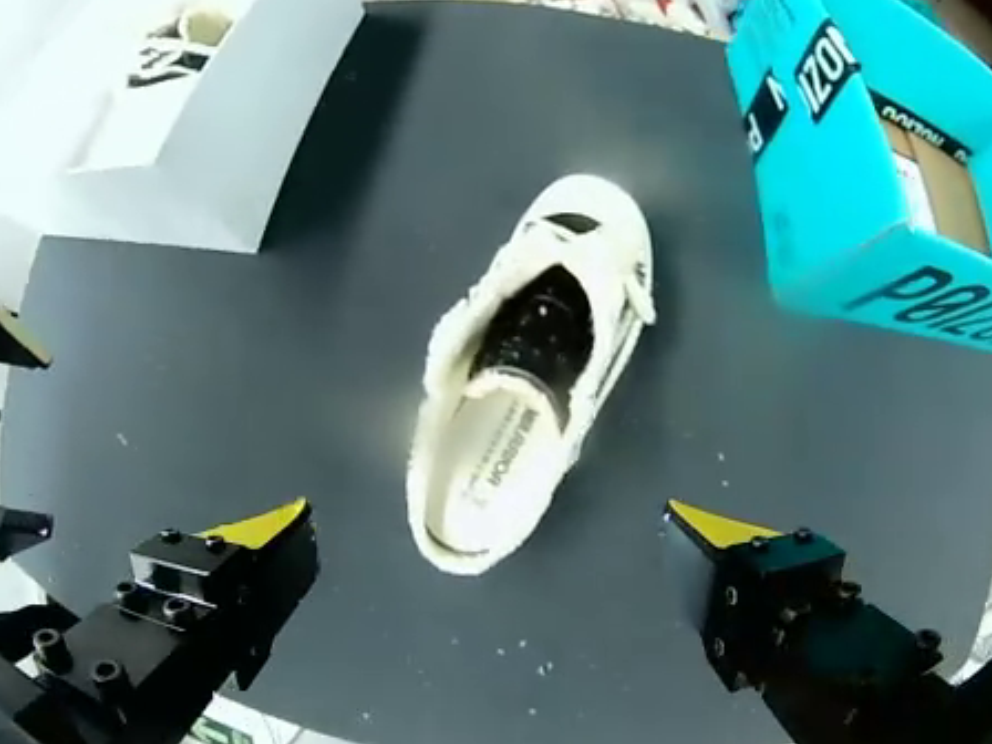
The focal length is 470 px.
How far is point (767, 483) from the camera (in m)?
0.288
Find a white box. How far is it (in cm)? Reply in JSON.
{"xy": [224, 89], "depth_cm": 24.0}
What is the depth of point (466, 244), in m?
0.330
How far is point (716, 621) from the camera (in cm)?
7.6
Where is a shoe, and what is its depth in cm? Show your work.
Location: (525, 390)
Opposite edges: (437, 326), (596, 414)
Span in pixels = √((596 - 437)² + (414 - 326)²) = 182 px
Actual span ≈ 8.2 cm
Distance from the camera = focal length × actual span / span in pixels = 470 × 8.2 / 182 = 21.2 cm
